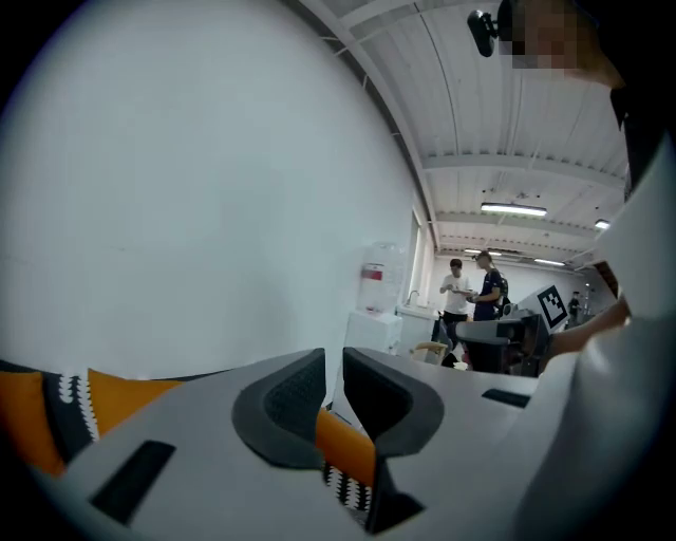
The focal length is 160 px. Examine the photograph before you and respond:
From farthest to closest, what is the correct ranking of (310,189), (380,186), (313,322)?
(380,186)
(313,322)
(310,189)

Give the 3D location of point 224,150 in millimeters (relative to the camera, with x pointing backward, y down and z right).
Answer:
(-353, -371, -325)

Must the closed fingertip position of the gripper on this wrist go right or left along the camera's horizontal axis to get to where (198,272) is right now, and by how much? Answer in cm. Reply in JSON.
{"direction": "left", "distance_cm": 38.1}

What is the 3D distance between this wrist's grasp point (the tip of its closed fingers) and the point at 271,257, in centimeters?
50.7

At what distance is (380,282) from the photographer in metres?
0.917

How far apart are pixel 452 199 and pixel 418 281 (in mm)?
1919

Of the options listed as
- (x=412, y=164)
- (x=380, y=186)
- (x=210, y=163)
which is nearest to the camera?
(x=210, y=163)

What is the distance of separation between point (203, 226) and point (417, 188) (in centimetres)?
299.0

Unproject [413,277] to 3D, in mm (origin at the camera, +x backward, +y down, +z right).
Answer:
(-3369, 94, 1837)

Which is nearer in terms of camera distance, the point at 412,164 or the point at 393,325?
the point at 393,325

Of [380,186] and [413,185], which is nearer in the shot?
[380,186]

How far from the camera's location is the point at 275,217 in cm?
53.8

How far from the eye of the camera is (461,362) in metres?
1.087

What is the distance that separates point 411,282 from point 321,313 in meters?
3.103

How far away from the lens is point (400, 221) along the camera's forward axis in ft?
5.451

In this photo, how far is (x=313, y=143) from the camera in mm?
607

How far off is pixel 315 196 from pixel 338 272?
0.408 m

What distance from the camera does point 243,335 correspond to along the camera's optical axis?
1.603 ft

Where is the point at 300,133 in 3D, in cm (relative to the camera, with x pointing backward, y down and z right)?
(-54.5, -59.9, -13.6)

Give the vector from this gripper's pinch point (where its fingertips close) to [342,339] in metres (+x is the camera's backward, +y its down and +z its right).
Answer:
(-0.868, 0.375, 0.059)

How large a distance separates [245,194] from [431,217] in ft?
12.008

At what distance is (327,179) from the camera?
2.349 ft

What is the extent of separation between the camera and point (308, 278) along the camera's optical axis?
2.308 ft

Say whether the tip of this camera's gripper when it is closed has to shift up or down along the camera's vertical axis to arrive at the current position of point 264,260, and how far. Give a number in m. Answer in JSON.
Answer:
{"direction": "up", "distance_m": 0.098}

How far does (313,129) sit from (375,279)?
0.861 meters

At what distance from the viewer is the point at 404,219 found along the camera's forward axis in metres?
1.741

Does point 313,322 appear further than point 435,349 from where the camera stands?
No
